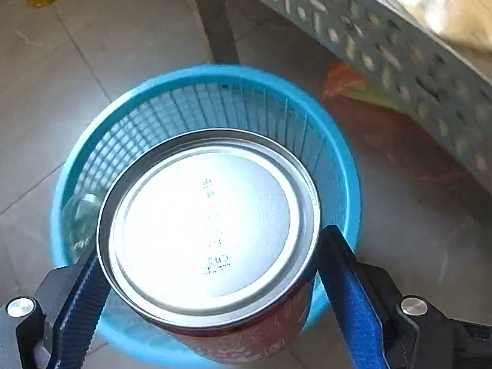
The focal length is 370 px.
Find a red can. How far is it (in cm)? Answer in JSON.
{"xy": [209, 234], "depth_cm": 10.2}
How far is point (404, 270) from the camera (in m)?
0.40
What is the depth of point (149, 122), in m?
0.37
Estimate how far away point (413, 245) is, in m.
0.41
